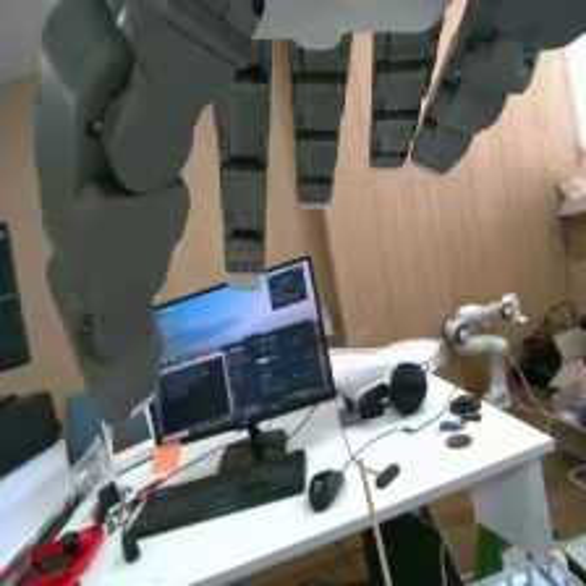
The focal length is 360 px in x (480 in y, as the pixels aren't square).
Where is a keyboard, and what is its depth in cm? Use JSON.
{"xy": [226, 493], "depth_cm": 87.3}
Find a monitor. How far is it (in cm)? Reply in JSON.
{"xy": [234, 359], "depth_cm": 104.8}
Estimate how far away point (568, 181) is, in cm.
284.3
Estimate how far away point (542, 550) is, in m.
0.73
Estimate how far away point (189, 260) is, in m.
2.71
